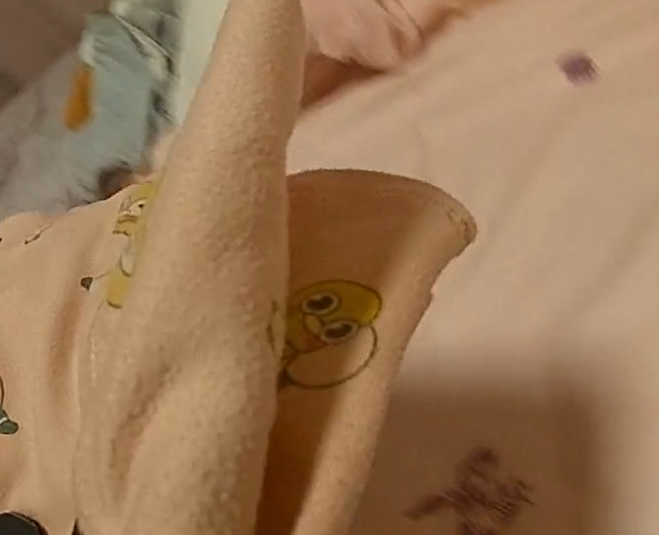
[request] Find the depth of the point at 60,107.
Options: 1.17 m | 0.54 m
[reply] 1.17 m
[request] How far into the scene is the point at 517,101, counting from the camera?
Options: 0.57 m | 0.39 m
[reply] 0.39 m
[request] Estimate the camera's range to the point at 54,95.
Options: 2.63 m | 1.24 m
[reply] 1.24 m
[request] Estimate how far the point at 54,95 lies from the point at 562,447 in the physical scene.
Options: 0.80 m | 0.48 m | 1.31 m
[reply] 1.31 m
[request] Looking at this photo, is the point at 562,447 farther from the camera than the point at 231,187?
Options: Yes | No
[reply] Yes
